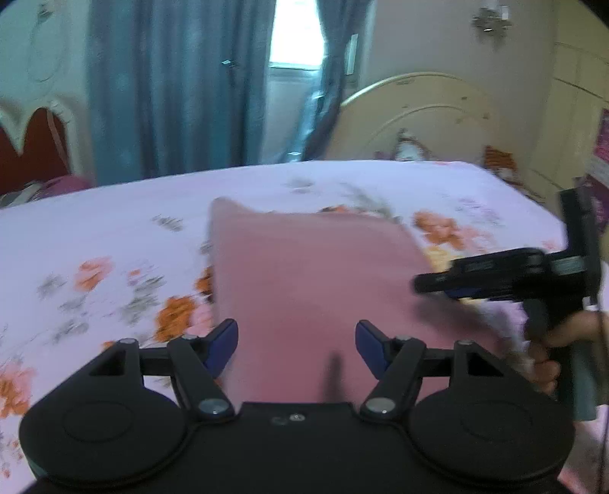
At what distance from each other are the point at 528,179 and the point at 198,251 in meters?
2.992

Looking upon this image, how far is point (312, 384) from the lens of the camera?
0.194 metres

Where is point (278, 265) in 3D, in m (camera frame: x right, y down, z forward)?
(-0.020, 0.009, 0.288)

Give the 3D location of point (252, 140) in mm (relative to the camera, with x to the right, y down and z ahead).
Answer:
(-210, -537, 1225)

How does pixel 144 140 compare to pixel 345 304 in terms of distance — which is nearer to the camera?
pixel 345 304

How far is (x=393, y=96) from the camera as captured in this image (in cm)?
132.8

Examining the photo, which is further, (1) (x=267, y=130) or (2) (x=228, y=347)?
(1) (x=267, y=130)

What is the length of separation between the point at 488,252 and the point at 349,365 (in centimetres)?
33.9

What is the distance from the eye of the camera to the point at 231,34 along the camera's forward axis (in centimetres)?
92.8

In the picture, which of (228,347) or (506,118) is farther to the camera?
(506,118)

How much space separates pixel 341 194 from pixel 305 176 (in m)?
0.082

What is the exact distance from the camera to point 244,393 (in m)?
0.182

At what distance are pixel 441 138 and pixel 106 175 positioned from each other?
75.98 inches

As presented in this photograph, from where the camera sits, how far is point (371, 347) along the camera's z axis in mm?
123

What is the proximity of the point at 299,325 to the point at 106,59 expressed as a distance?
1.370 meters

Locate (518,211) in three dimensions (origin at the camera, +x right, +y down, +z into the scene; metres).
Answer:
(0.551, -0.114, 0.546)

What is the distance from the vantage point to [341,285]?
28.6cm

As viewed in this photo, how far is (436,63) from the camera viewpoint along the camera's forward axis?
4.162 ft

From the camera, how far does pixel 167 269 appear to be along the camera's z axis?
0.975ft

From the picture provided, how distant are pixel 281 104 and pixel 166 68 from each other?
60.2 cm

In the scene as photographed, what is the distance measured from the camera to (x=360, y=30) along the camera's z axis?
1.124 meters

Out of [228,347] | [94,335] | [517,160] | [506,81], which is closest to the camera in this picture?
[228,347]

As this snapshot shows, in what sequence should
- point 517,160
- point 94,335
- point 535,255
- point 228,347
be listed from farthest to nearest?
point 517,160, point 94,335, point 535,255, point 228,347
